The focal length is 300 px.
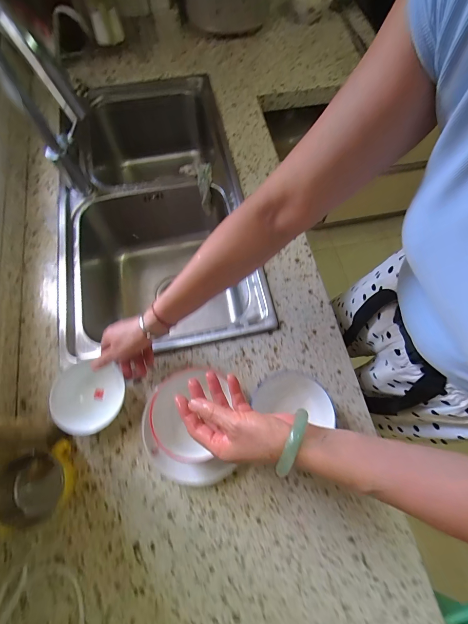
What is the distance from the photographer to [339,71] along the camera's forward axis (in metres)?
0.83

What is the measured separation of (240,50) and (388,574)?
1.24 m

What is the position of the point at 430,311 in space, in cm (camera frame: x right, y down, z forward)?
(21.2, -0.1, 32.0)

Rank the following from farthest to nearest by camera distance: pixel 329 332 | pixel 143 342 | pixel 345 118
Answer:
pixel 329 332
pixel 143 342
pixel 345 118

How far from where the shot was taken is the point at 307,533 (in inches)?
17.54

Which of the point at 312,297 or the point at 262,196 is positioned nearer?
the point at 262,196

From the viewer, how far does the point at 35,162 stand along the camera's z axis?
2.223 ft

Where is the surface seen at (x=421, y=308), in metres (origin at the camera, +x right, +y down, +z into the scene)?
(0.209, -0.004, 0.331)

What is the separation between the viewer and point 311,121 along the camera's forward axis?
1.05 meters

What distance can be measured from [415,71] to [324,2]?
102.9cm

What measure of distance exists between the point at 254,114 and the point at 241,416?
2.520 feet

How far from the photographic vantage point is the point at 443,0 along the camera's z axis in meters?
0.18

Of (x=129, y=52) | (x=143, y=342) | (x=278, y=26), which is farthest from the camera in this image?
(x=278, y=26)

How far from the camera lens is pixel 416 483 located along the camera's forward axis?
0.26 m

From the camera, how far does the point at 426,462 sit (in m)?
0.28

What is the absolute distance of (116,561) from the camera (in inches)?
16.84

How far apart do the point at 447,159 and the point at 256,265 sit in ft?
0.73

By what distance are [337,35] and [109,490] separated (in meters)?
1.29

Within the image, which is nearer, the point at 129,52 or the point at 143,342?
the point at 143,342

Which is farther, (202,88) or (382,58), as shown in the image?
(202,88)

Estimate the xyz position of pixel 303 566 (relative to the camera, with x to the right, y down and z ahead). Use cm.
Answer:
(10.0, 36.8, 42.9)

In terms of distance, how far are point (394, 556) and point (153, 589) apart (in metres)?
0.35

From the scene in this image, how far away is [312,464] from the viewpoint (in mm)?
270
